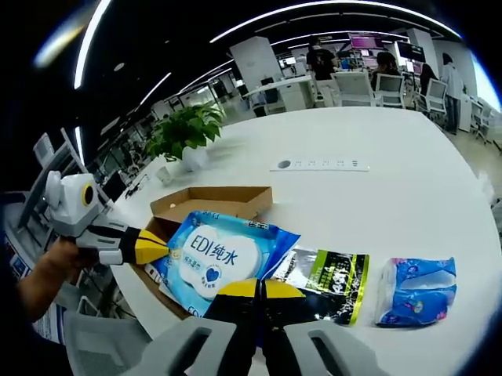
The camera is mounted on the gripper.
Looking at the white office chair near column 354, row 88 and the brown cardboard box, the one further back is the white office chair.
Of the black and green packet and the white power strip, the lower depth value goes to the black and green packet.
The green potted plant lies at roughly 59.2 centimetres from the camera.
